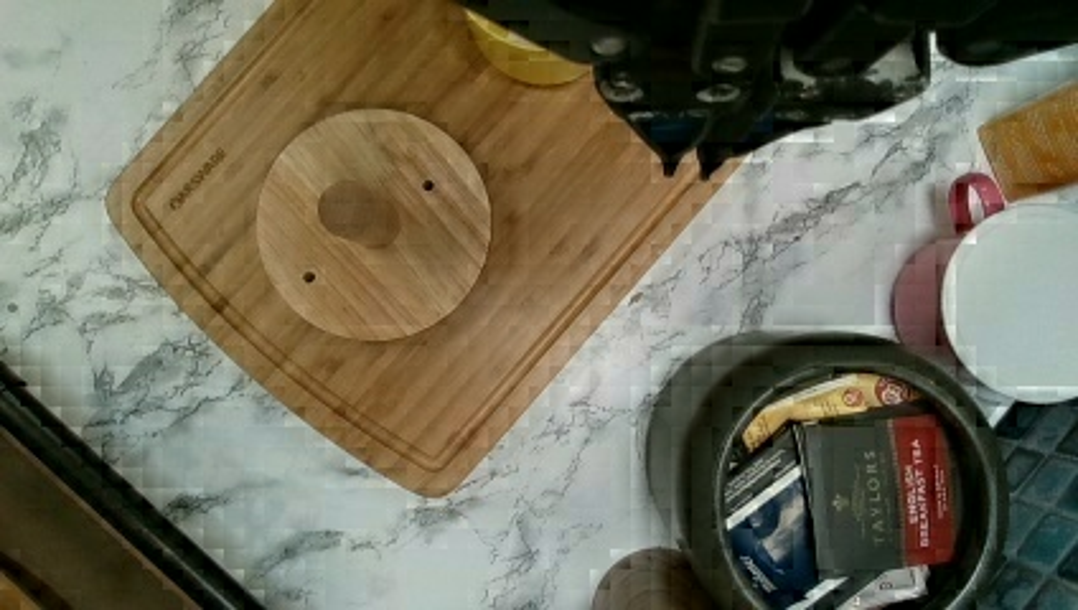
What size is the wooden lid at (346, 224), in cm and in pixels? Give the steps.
Real span ≈ 14.1 cm
Edge pixels: (258, 224), (489, 224)
Apparent span = 489 − 258 = 231 px
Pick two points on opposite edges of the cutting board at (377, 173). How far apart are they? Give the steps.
Real span ≈ 29.7 cm
Edge pixels: (235, 50), (579, 348)
Apparent span = √((579 − 235)² + (348 − 50)²) = 455 px
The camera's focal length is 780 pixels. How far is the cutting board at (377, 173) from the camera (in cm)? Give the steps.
Distance = focal length × real span ÷ apparent span = 780 × 29.7 ÷ 455 = 50.9 cm
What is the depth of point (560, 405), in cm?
51.9
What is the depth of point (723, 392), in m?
0.387
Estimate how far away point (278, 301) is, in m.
0.502
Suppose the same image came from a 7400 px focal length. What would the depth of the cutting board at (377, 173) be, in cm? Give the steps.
Distance = focal length × real span ÷ apparent span = 7400 × 29.7 ÷ 455 = 483.0 cm
